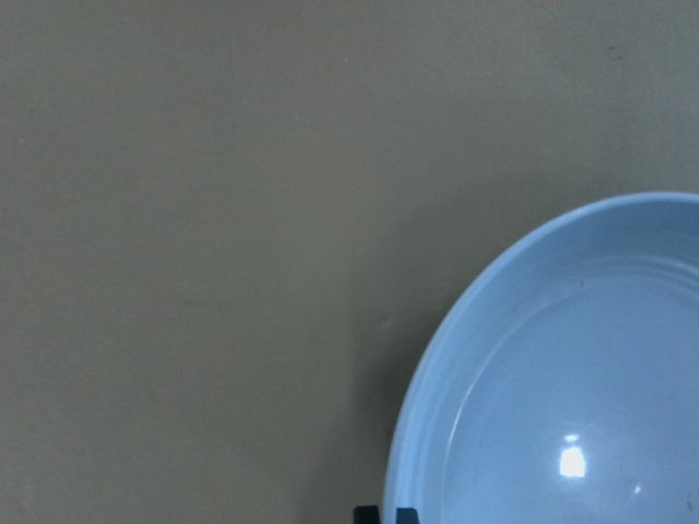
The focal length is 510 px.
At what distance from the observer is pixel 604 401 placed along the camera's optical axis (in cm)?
19.1

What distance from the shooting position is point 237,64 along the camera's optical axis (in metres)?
0.191

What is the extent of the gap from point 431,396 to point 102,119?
15.0 cm

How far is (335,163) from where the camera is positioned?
202 millimetres

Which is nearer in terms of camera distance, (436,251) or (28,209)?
(28,209)

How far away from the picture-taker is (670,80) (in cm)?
24.1

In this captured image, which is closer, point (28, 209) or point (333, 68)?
point (28, 209)

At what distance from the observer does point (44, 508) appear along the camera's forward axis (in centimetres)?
18.0

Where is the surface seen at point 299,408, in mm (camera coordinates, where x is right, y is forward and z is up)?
(-20, 201, -57)

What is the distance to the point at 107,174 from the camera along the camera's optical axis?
18.1 centimetres

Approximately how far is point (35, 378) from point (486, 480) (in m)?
0.163

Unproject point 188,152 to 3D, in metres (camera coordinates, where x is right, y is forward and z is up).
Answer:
(-0.060, 0.188, 0.042)

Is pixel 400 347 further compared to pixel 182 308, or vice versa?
pixel 400 347

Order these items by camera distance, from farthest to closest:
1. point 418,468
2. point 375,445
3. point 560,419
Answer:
point 375,445, point 560,419, point 418,468

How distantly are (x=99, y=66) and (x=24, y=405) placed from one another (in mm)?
123

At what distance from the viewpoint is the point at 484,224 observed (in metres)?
0.220

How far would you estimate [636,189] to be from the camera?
0.240m

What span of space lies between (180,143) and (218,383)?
9.1 centimetres

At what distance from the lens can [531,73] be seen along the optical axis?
0.223 metres

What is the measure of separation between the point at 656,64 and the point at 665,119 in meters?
0.026

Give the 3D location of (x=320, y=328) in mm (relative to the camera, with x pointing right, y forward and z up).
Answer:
(-12, 201, -25)

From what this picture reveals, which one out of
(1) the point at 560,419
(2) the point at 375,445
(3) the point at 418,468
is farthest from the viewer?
(2) the point at 375,445

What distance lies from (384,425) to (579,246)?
10.4cm
